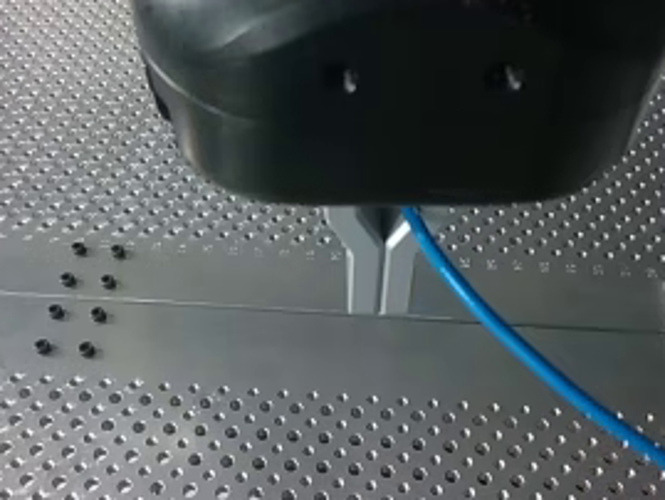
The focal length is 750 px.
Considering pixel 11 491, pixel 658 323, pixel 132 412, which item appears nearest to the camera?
pixel 11 491

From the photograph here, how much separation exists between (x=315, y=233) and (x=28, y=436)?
25.5 centimetres

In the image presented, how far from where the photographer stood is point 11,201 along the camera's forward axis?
0.612m

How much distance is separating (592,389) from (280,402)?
0.690ft

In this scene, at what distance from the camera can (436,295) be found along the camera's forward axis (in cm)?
55.9

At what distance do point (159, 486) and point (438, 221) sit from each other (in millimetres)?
298

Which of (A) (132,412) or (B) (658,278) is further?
(B) (658,278)

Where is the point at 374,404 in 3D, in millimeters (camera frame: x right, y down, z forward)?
(28, 103, 496)

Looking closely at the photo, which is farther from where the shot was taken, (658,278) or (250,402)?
(658,278)

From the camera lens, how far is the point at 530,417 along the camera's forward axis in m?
0.493

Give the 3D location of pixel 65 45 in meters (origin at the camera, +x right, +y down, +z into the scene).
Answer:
(-0.267, -0.204, 0.755)

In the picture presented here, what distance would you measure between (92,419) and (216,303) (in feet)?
0.391

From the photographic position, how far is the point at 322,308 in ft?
1.800

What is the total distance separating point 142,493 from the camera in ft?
1.480

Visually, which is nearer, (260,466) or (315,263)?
(260,466)

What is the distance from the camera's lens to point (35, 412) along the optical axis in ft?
1.597

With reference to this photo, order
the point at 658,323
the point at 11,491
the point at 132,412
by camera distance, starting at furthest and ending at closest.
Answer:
the point at 658,323
the point at 132,412
the point at 11,491

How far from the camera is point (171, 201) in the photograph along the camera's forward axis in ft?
2.024

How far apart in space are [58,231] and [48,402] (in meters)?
0.155

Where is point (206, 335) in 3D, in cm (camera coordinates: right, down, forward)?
(-9.0, 6.1, 53.0)

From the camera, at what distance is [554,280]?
1.874ft

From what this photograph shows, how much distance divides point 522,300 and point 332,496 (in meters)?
0.209

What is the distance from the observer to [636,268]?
0.582m
